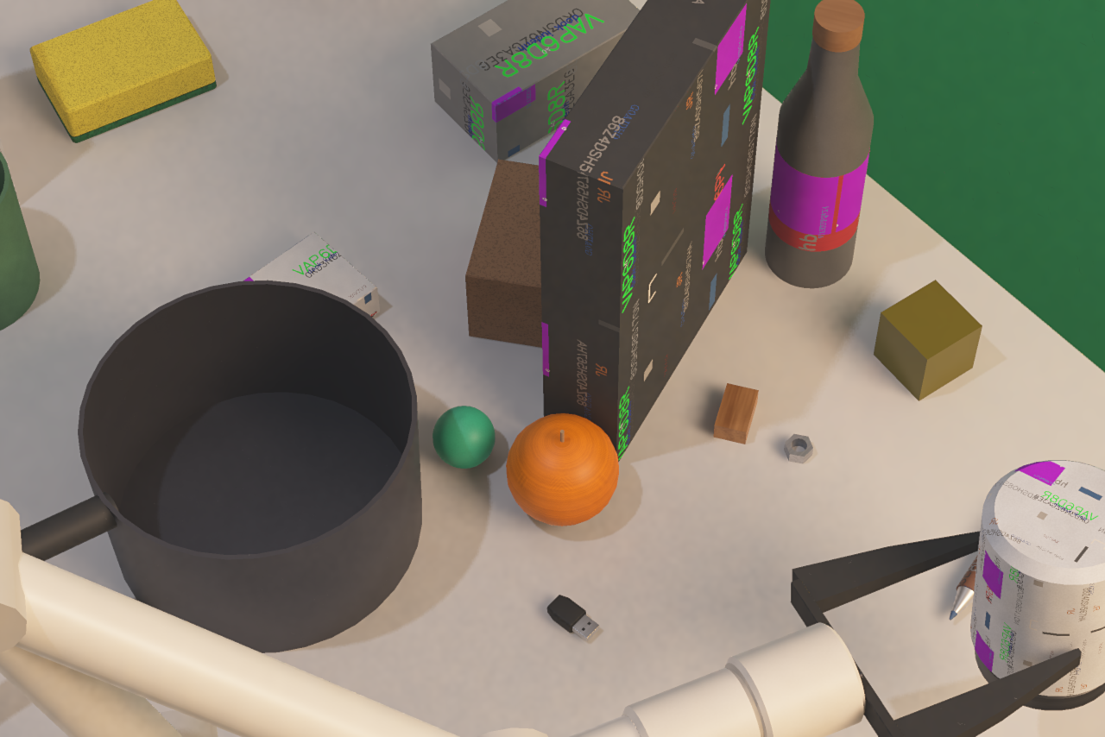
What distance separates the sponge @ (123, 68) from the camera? Around 1.67 m.
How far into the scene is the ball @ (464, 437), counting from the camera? Around 1.48 m.
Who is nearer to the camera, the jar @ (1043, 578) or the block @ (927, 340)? The jar.
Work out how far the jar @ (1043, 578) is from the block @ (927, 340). Around 0.33 m.
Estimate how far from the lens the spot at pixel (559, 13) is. Around 1.66 m.
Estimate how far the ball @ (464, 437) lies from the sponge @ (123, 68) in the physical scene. Around 0.40 m.
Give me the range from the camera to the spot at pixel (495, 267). Around 1.52 m.
